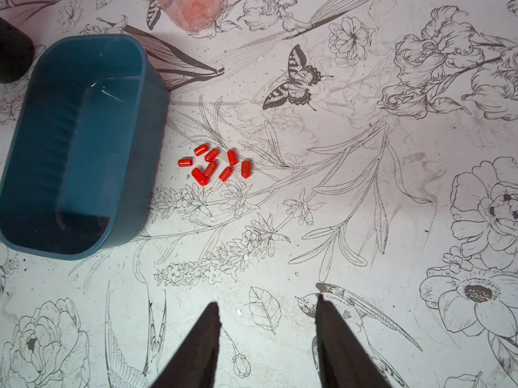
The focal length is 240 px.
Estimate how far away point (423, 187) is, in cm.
25.2
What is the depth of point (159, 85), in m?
0.308
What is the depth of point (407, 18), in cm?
28.8
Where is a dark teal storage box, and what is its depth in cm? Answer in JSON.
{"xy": [81, 165], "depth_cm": 34.1}
